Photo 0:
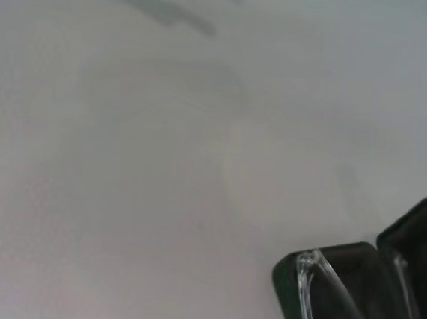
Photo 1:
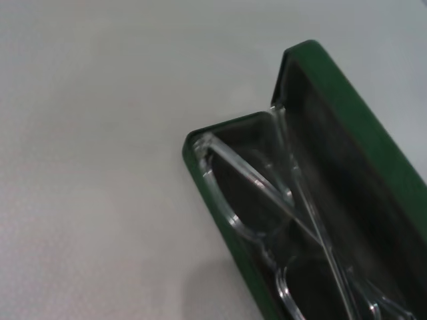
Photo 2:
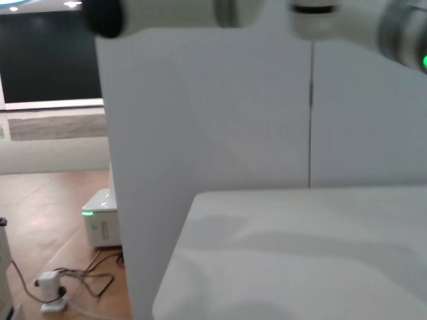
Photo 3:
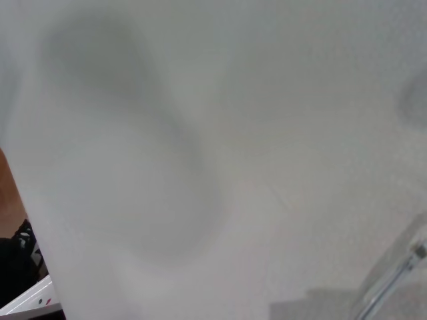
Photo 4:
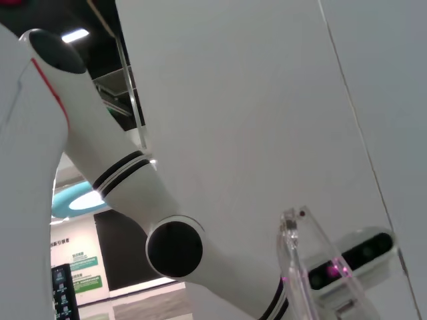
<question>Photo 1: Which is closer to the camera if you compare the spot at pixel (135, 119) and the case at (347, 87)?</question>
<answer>case at (347, 87)</answer>
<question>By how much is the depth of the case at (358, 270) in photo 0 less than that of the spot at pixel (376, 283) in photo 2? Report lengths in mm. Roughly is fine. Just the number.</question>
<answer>207</answer>
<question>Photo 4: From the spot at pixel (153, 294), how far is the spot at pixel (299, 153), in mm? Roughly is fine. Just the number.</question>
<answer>6472</answer>
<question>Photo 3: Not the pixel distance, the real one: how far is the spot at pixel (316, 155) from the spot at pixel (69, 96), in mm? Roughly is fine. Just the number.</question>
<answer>164</answer>
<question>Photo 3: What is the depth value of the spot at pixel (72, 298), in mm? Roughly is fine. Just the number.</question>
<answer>247</answer>
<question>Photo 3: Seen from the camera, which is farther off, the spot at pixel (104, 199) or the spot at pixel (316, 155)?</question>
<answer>spot at pixel (104, 199)</answer>
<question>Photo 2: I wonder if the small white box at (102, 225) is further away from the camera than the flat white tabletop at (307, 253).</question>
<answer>Yes.</answer>
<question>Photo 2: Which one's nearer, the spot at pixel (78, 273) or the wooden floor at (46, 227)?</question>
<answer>spot at pixel (78, 273)</answer>
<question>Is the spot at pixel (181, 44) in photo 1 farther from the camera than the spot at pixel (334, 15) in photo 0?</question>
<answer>No.</answer>
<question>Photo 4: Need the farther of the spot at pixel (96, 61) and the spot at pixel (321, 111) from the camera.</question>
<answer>spot at pixel (96, 61)</answer>
